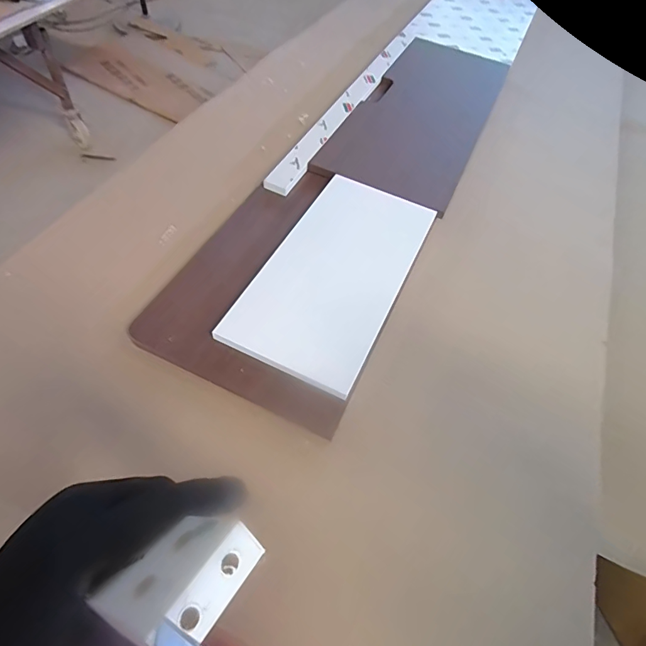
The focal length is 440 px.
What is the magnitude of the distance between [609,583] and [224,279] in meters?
1.435

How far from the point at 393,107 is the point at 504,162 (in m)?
0.305

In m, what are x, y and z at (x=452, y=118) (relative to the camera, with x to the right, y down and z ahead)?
(0.317, -0.500, 1.071)

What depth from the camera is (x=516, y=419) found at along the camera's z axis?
0.692 meters

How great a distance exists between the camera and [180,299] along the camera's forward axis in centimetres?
69.4

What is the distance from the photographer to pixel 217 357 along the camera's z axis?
64.3 cm

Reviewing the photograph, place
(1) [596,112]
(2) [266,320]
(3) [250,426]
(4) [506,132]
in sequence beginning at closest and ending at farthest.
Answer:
(3) [250,426]
(2) [266,320]
(4) [506,132]
(1) [596,112]

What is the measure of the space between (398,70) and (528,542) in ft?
3.733

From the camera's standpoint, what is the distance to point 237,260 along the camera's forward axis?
0.743 meters

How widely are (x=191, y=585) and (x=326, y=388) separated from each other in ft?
1.542

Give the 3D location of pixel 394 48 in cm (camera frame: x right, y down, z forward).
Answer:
(20.0, -77.0, 123.0)

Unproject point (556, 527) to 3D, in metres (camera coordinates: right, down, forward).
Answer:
(0.313, 0.274, 0.587)

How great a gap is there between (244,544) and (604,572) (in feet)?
5.173

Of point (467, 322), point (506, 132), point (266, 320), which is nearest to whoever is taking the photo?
point (266, 320)

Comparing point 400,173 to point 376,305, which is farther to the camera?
point 400,173

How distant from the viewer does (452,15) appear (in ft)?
4.654

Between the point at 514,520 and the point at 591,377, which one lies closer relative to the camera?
the point at 514,520

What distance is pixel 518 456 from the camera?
66.6 cm

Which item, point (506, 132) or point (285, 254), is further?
point (506, 132)

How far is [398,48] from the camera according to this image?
124.1 centimetres

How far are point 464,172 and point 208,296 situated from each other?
0.613m

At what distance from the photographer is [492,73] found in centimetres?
120.2

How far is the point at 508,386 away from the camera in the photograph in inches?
28.16
